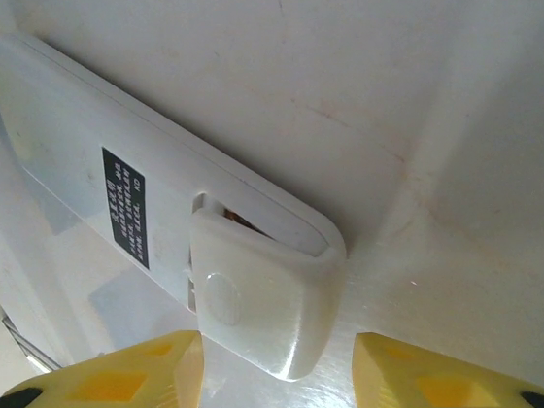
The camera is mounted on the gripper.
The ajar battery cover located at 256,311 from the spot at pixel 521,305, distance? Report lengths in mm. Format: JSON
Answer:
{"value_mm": 54}
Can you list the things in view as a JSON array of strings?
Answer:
["white remote control", "loose battery cover", "black label with white print", "pale glossy surface", "two yellow gripper fingers"]
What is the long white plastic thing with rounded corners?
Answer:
It looks like a remote control lying face down with its battery cover partly open.
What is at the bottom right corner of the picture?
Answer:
A yellow gripper finger
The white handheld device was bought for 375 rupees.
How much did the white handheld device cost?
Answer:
The white handheld device cost 375 rupees.
